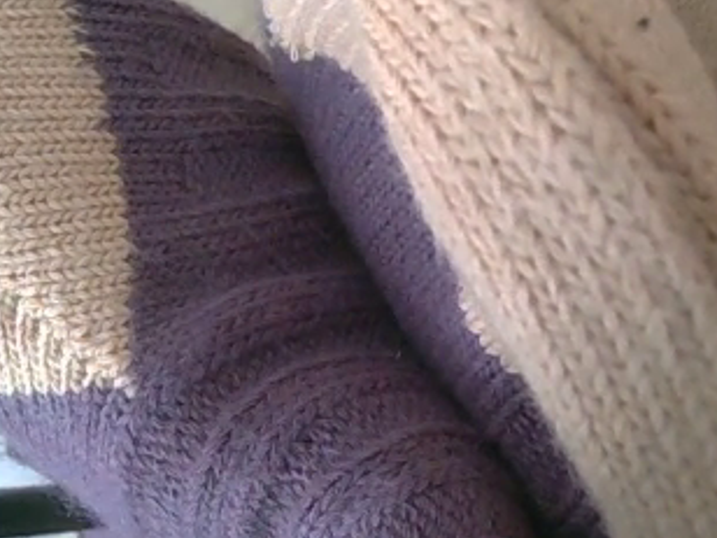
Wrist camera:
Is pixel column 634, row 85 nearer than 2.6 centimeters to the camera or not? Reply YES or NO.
NO.
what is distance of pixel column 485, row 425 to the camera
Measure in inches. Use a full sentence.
Relative to the camera, pixel column 485, row 425 sits at a depth of 3.0 inches.
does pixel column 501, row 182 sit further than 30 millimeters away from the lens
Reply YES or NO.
YES.
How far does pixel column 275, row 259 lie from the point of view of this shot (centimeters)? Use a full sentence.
In this image, the depth of pixel column 275, row 259 is roughly 8.7 centimeters.
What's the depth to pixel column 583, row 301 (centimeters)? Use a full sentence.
Pixel column 583, row 301 appears at a camera distance of 6.2 centimeters.
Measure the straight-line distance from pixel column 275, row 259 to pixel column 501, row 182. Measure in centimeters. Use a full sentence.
In the real scene, pixel column 275, row 259 and pixel column 501, row 182 are separated by 2.9 centimeters, point to point.
